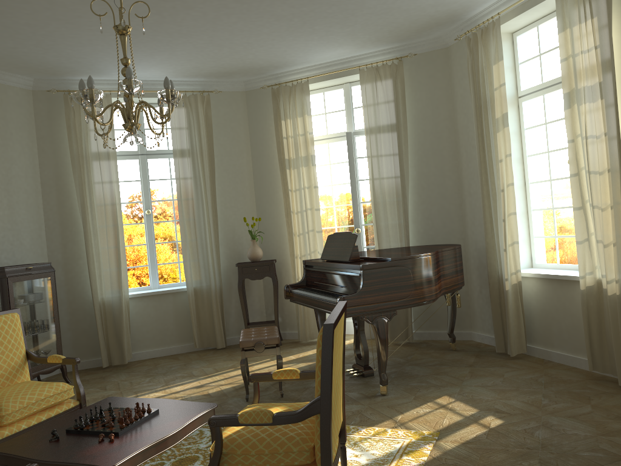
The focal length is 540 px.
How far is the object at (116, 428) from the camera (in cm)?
310.1
